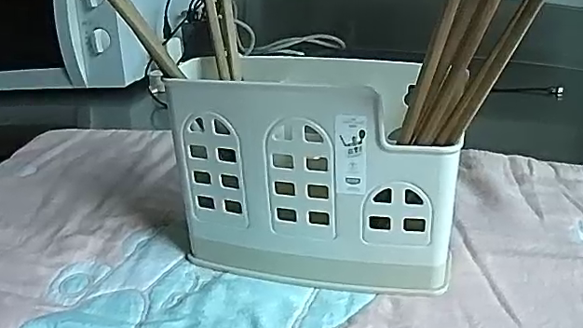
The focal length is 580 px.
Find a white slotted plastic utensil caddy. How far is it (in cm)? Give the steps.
Position in the image: (300, 184)
Edges: (178, 165), (455, 179)
Apparent size = √((455 - 178)² + (179 - 165)²) = 277 px
Actual size ≈ 18.6 cm
Distance from the camera = focal length × actual size / apparent size = 580 × 18.6 / 277 = 38.9 cm
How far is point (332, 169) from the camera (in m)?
0.352
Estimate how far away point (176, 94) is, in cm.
35.8
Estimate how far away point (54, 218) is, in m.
0.492
